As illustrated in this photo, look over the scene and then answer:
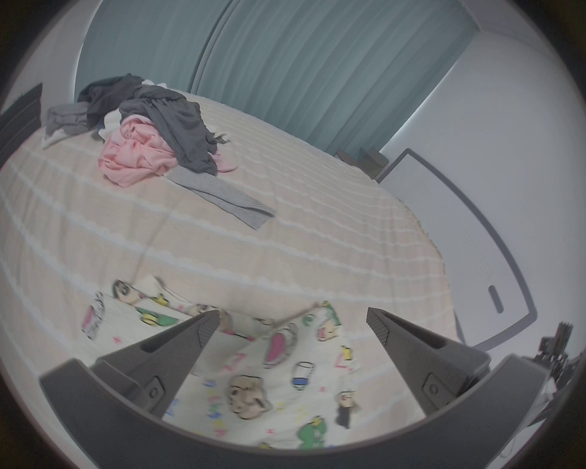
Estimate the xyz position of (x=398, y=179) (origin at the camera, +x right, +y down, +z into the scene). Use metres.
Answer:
(0.871, -0.453, 1.112)

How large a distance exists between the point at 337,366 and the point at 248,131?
830 millimetres

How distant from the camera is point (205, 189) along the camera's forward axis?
0.278 m

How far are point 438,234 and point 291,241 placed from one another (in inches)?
38.97

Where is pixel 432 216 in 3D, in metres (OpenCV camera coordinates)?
(0.903, -0.115, 0.806)

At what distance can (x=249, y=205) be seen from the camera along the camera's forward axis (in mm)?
310

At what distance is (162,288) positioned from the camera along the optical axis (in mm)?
150

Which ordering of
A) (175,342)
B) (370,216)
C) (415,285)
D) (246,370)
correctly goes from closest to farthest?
(175,342), (246,370), (415,285), (370,216)

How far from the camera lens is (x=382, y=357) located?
9.56 inches

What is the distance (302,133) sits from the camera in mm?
1221

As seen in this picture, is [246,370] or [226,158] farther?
[226,158]

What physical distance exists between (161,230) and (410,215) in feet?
3.566

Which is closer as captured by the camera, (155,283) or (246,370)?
(246,370)

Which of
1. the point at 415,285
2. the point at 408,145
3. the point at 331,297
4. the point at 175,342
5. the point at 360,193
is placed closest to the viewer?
the point at 175,342

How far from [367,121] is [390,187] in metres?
0.674

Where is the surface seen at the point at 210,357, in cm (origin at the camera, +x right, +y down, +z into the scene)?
(-8.6, 12.9, 12.8)

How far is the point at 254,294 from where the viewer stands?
0.216 meters

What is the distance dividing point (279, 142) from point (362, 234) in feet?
1.944

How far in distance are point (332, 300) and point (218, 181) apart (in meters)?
0.332

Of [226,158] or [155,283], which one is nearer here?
[155,283]

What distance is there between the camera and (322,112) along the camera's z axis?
42.86 inches

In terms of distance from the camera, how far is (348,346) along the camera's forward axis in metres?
0.181

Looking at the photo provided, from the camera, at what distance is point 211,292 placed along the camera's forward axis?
7.36 inches
